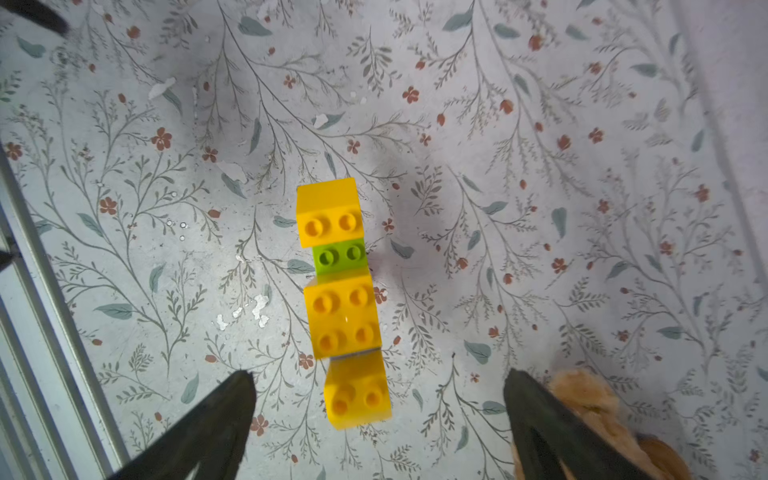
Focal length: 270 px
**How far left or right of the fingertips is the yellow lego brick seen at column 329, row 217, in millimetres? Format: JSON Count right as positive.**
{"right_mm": -27}

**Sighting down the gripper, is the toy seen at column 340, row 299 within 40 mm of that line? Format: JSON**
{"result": true}

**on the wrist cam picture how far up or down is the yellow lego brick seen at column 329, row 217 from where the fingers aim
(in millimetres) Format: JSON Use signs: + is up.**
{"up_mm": 36}

